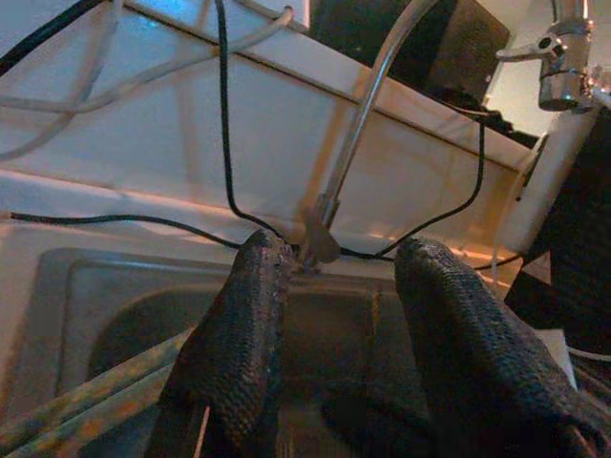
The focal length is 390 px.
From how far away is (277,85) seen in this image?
0.41 metres

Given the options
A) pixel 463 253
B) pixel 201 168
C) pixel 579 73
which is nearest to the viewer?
pixel 579 73

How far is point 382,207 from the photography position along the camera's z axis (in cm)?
57.5

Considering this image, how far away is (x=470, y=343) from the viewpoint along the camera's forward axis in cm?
6.3

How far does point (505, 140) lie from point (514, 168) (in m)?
0.07

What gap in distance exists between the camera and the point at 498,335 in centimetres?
6.2

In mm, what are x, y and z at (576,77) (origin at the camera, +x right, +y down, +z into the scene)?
(172, -101, 246)

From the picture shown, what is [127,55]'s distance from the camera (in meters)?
0.33

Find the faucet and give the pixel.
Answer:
(367, 104)

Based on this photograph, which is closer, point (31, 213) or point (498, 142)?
point (31, 213)

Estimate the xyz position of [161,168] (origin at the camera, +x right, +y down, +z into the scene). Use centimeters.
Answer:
(-15.3, -6.7, 39.8)

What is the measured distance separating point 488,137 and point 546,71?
31.9 centimetres

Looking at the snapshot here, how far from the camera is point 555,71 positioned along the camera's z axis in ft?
0.83

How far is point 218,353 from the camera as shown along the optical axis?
6.0cm

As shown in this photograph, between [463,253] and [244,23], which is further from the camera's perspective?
[463,253]

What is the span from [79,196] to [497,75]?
0.59 metres

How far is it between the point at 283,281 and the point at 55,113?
348 millimetres

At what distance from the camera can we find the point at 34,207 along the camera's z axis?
35.0 cm
